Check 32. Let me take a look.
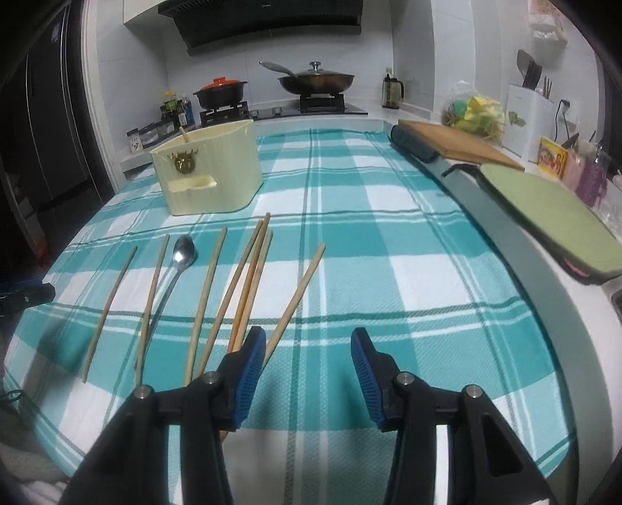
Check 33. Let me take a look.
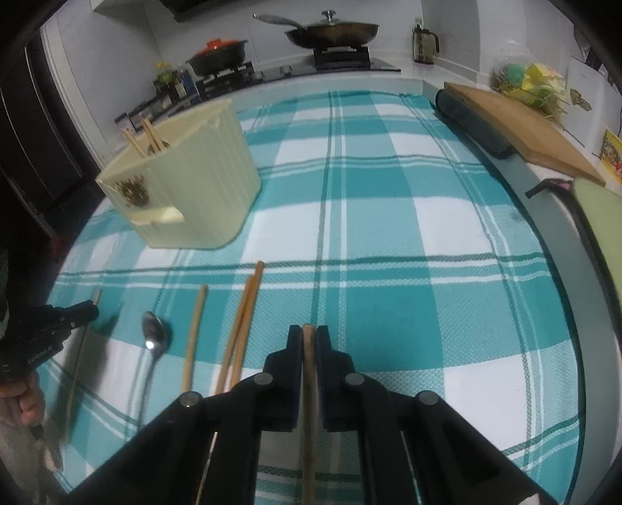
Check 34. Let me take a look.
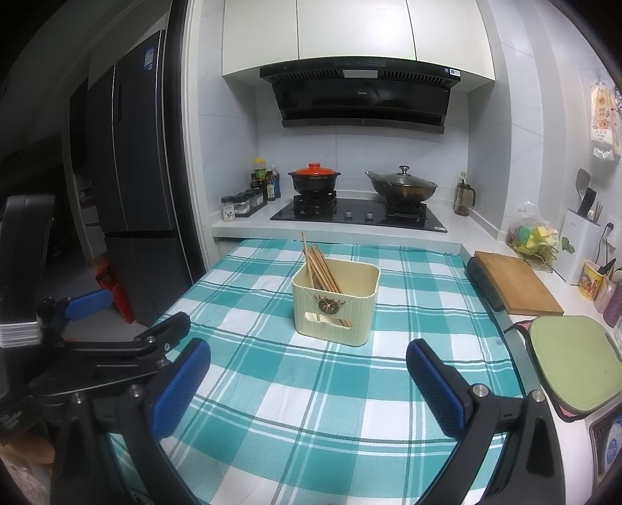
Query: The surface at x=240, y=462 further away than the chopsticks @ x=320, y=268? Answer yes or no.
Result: No.
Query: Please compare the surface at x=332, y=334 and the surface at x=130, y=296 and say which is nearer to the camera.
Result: surface at x=332, y=334
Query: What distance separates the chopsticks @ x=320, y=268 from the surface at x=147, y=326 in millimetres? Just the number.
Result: 1678
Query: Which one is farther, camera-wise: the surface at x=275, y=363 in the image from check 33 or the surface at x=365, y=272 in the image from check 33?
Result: surface at x=365, y=272 in the image from check 33
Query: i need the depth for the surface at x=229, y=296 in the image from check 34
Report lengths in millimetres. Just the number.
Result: 619
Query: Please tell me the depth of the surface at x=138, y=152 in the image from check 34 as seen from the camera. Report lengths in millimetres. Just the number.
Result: 823
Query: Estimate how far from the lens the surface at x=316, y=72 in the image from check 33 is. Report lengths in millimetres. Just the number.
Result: 511
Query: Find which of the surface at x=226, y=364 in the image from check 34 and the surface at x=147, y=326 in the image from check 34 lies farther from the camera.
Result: surface at x=147, y=326 in the image from check 34
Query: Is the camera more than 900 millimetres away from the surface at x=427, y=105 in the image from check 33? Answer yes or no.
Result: No.
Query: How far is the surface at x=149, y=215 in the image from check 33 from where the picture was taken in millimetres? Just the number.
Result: 212
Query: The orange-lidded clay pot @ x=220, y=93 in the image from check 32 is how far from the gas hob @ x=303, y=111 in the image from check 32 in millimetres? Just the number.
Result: 366
